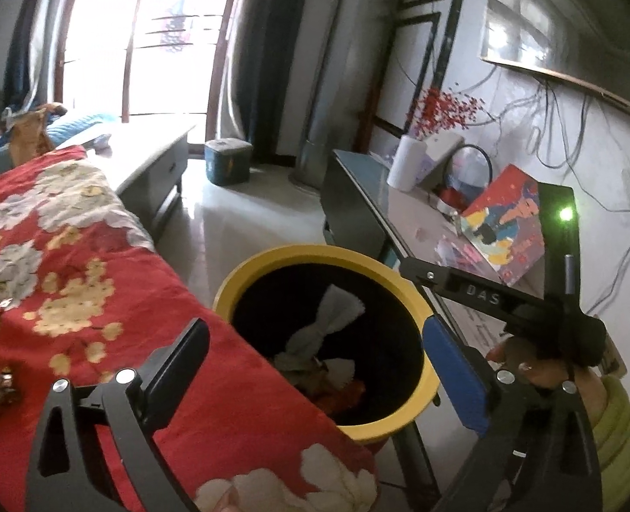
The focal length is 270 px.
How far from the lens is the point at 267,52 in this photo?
4.402 ft

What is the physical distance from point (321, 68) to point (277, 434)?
5.818 feet

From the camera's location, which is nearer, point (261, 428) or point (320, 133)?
point (261, 428)

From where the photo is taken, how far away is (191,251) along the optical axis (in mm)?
1081

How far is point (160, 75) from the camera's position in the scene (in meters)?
1.53

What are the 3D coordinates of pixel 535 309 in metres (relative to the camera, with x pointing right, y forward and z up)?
(0.130, 0.116, -0.033)

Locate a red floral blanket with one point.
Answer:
(75,277)

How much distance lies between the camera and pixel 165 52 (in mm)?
1413

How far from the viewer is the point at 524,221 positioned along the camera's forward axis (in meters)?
0.57

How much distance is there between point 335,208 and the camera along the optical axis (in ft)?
3.65

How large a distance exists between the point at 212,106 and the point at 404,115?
57.39 inches

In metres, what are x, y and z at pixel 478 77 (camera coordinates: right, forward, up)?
(0.656, 0.735, 0.706)

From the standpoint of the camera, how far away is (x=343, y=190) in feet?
3.38

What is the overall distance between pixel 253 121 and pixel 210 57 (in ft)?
2.44

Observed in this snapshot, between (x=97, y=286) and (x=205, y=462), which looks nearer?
(x=205, y=462)

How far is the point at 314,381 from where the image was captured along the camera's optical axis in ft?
1.38

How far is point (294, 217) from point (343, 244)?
0.53 meters
